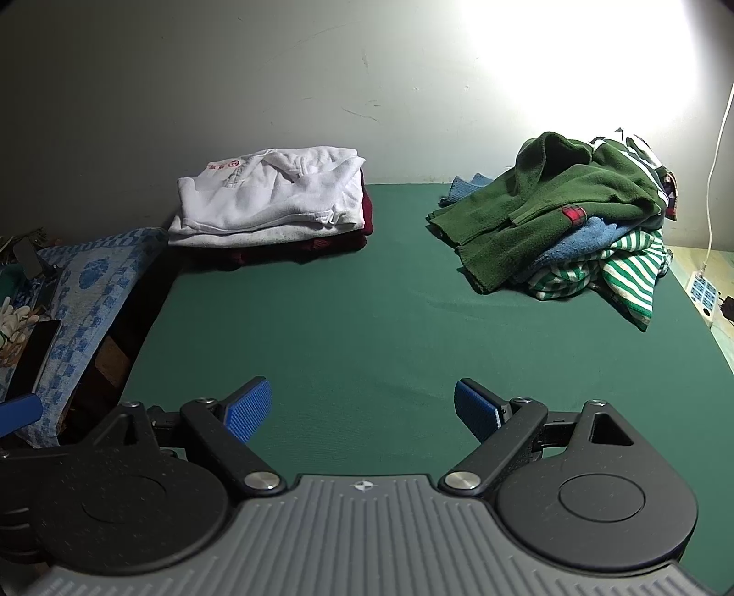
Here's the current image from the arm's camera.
How far does the blue-and-white checked towel at [88, 284] lie from the point of view of this shot? I need it in cm.
Looks like 46 centimetres.
How far from the camera would you say the green table at [367, 321] is? I need it in cm.
37 centimetres from the camera.
How far from the blue-and-white checked towel at [88, 284] is the point at [433, 145]? I need it in cm.
My estimate is 66 centimetres.
